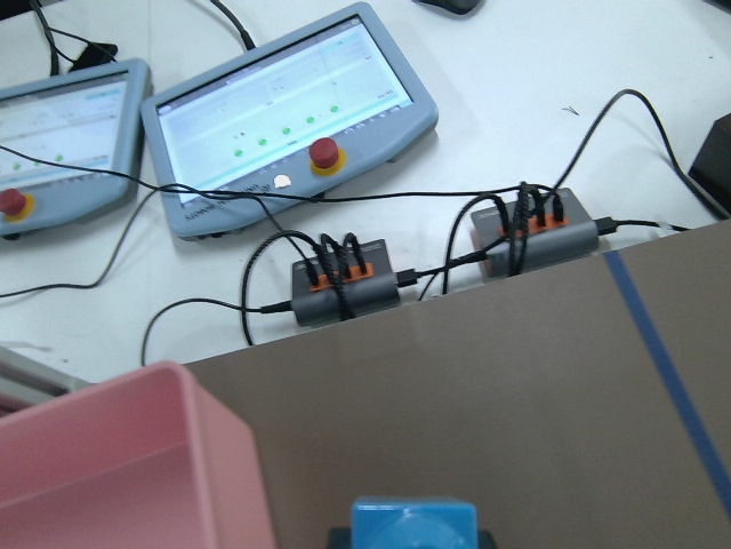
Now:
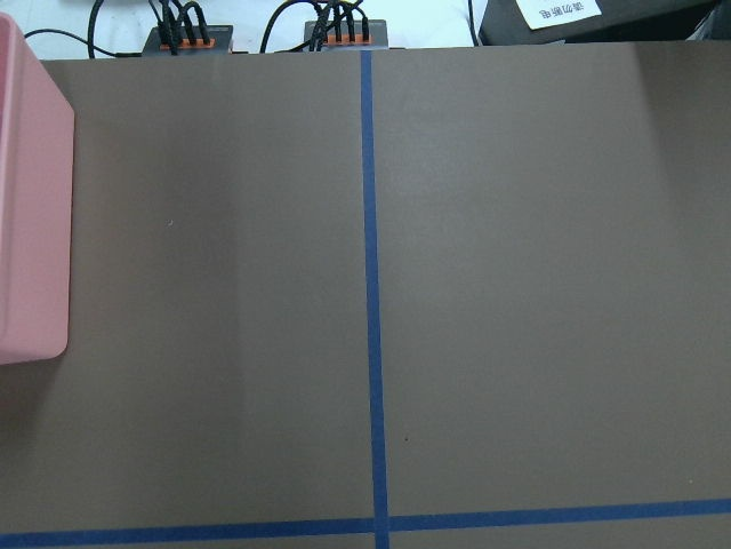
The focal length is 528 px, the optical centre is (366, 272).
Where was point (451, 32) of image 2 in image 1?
[650, 179]
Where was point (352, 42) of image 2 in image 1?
[543, 228]
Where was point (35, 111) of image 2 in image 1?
[229, 488]
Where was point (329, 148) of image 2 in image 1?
[622, 411]
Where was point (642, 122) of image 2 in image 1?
out of view
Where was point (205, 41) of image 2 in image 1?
[362, 269]
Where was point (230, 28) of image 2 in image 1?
[382, 243]
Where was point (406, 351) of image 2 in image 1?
out of view
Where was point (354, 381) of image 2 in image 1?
out of view
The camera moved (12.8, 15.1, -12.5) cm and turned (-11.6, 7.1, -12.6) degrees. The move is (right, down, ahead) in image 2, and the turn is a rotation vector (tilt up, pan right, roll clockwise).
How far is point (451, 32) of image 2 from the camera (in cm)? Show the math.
Match in image 1: (650, 179)
Lens distortion: small
With the camera's turn undone = (650, 179) rotated by (11.6, -7.1, 12.6) degrees = (606, 131)
Parallax in x = 606 - 451 = 155 px
Pixels from centre = 606 - 366 = 240 px
Depth = (focal length * move right - pixels from centre * move ahead) / parallax = (528 * 12.8 - 240 * (-12.5)) / 155 = (6758.4 - (-3000)) / 155 = 9758.4 / 155 = 63.0 cm
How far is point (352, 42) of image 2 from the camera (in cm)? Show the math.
Match in image 1: (543, 228)
Lens distortion: small
With the camera's turn undone = (543, 228) rotated by (11.6, -7.1, 12.6) degrees = (494, 154)
Parallax in x = 494 - 352 = 142 px
Pixels from centre = 494 - 366 = 128 px
Depth = (focal length * move right - pixels from centre * move ahead) / parallax = (528 * 12.8 - 128 * (-12.5)) / 142 = (6758.4 - (-1600)) / 142 = 8358.4 / 142 = 58.9 cm
